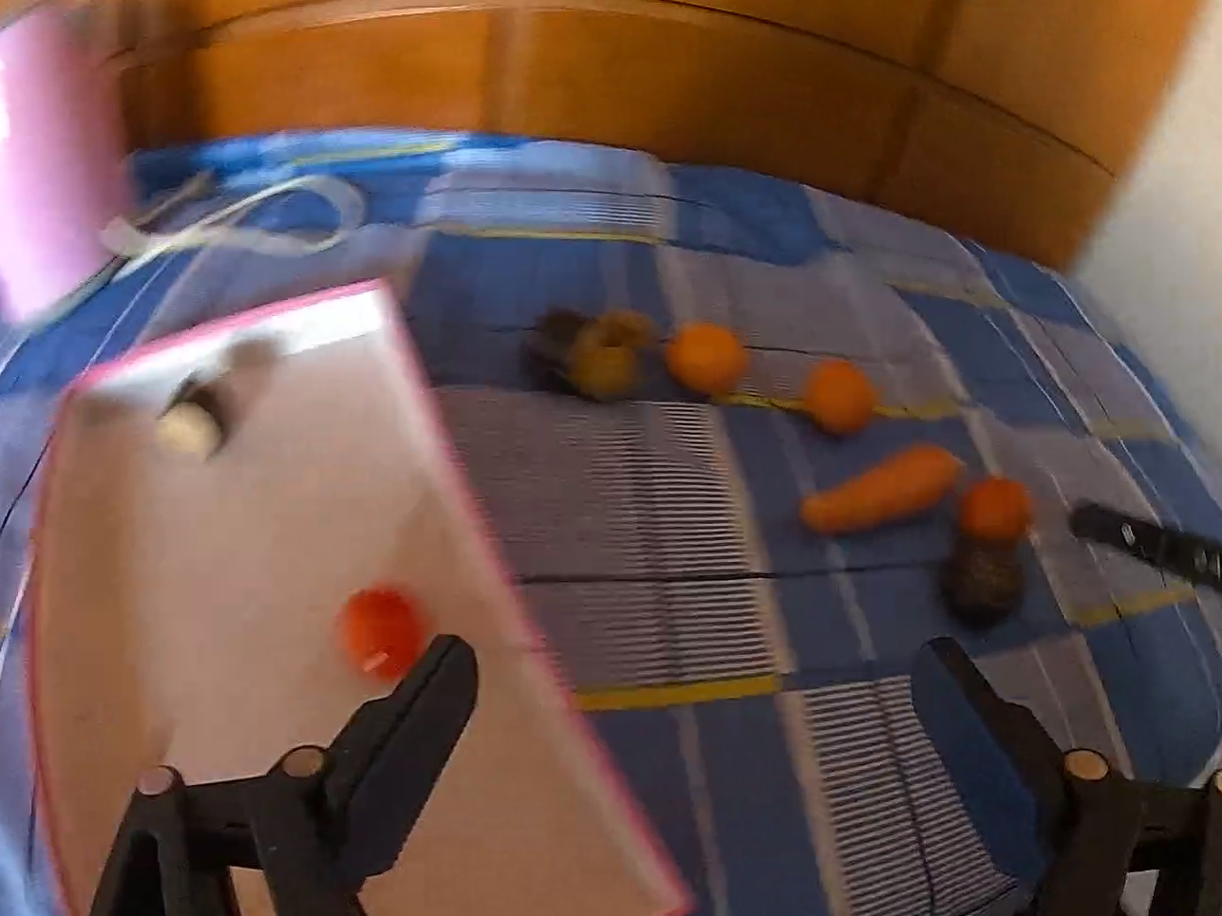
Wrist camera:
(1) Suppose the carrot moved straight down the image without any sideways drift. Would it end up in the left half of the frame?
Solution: No
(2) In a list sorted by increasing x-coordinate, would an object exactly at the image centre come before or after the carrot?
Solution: Before
